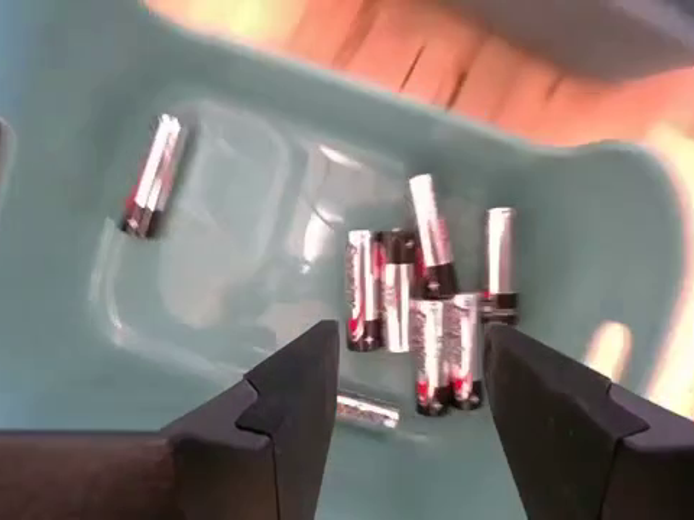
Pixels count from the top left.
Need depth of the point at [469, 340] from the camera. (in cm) approx. 19.2 cm
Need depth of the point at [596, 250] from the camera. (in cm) approx. 19.4 cm
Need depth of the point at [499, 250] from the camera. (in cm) approx. 18.8 cm
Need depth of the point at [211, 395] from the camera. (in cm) approx. 20.5 cm
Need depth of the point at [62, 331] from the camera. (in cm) approx. 20.8 cm
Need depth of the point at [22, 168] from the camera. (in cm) approx. 16.1 cm
